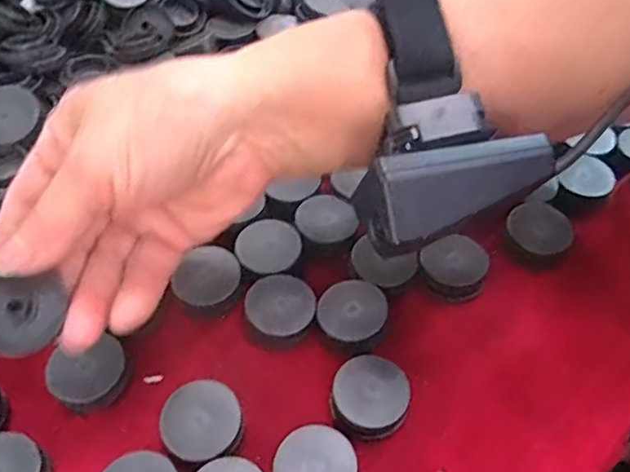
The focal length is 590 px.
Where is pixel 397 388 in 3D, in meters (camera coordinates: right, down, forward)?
(0.035, 0.065, 0.247)

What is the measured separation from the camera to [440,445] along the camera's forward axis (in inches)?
9.71

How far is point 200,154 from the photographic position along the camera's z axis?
0.674 ft

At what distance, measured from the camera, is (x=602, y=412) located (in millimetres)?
259

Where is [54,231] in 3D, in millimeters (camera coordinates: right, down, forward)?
(-92, -1, 210)

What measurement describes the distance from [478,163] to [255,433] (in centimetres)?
14.4

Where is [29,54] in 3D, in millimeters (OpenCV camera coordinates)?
(-163, -104, 346)

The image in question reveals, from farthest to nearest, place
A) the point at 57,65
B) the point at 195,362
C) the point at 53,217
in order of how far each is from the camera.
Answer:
1. the point at 57,65
2. the point at 195,362
3. the point at 53,217

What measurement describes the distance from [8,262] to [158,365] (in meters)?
0.084

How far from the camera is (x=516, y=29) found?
0.714ft

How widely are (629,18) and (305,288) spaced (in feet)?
0.567

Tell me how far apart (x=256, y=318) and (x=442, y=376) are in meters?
0.090

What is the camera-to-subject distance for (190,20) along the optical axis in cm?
39.3

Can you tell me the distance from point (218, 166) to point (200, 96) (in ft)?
0.085

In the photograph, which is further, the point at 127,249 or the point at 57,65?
the point at 57,65

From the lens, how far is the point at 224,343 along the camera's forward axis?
27.7cm

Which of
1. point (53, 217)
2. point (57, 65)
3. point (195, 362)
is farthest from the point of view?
point (57, 65)

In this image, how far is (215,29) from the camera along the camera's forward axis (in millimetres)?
390

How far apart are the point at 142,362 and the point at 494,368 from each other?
0.535 feet

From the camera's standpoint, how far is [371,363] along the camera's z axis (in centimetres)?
25.4

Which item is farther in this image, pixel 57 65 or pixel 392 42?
pixel 57 65

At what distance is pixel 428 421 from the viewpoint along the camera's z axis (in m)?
0.253
